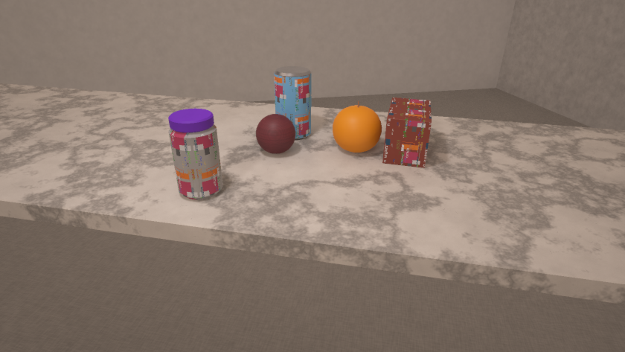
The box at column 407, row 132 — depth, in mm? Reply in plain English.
Along the camera's viewing axis, the box at column 407, row 132 is 612 mm out.
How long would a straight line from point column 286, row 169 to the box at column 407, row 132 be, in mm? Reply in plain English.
The actual distance between point column 286, row 169 and the box at column 407, row 132 is close to 197 mm.
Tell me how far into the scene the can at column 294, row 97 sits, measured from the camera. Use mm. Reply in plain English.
From where the picture was taken, the can at column 294, row 97 is about 690 mm away.
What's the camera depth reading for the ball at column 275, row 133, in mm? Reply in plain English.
From the lens, the ball at column 275, row 133 is about 633 mm away.
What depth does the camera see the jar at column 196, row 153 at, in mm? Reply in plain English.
The z-distance from the camera to the jar at column 196, row 153 is 503 mm.
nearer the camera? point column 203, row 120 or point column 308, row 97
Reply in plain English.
Of point column 203, row 120 and point column 308, row 97, the camera is closer to point column 203, row 120.
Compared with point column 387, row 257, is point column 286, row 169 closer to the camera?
No
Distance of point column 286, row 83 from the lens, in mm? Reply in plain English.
From the viewpoint of this photo, point column 286, row 83 is 680 mm away.
